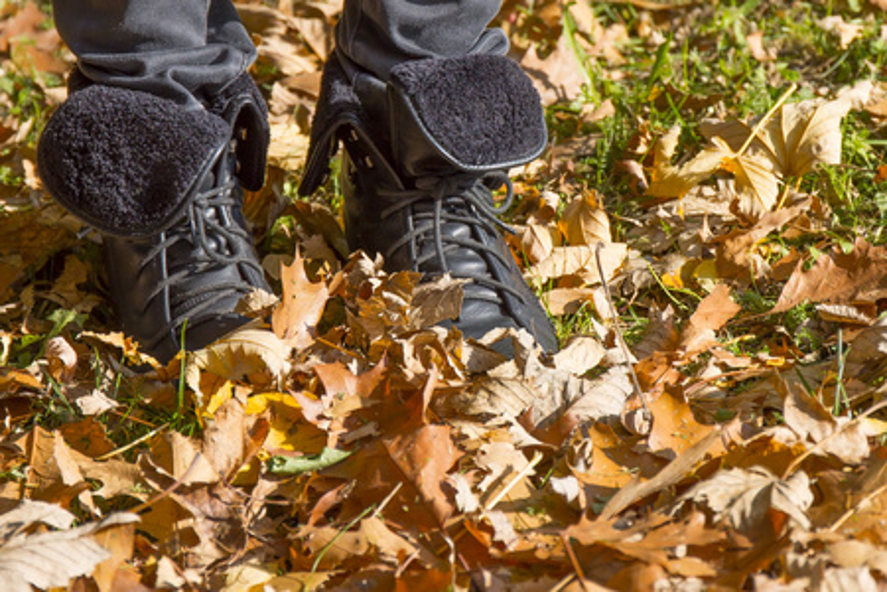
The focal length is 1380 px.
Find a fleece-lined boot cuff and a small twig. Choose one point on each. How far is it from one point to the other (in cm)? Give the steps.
Fleece-lined boot cuff: at (432, 117), depth: about 94.8 cm
Small twig: at (619, 334), depth: about 90.7 cm
Gap across the image: about 19.2 cm
Depth gap = 94.8 - 90.7 = 4.1 cm
Straight-line distance = sqrt(gap across the image^2 + depth gap^2) = sqrt(19.2^2 + 4.1^2) = 19.6 cm
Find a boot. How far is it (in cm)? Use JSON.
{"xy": [438, 174], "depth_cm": 100.3}
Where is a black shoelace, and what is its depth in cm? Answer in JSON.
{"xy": [204, 255], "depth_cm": 99.2}
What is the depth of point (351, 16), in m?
1.008
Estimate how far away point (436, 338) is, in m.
0.934
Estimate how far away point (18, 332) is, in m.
1.050
